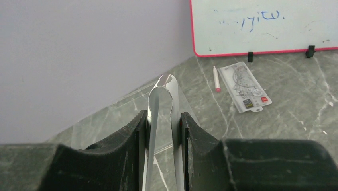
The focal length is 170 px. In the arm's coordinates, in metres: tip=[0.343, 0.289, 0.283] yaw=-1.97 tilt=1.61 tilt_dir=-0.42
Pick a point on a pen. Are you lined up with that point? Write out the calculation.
Pen: pixel (216, 78)
Spot straight below the gripper: (165, 116)
Offset right in the picture ≈ 0.054 m
Offset up in the picture ≈ 0.299 m
Picture right, in the arm's axes = (cos(yaw), sin(yaw)) = (cos(-1.97), sin(-1.97)) = (-0.389, -0.921)
Picture up, in the arm's axes = (-sin(yaw), cos(yaw)) = (0.921, -0.389)
Move = offset right × picture right + offset up × picture up = 0.054 × (-0.389, -0.921) + 0.299 × (0.921, -0.389) = (0.254, -0.166) m
Goal = tip + move = (0.343, 0.289) + (0.254, -0.166) = (0.597, 0.123) m
Distance to move = √(0.254² + (-0.166)²) = 0.303 m
Lined up (within 0.02 m)? 0.303 ≥ 0.02, so no
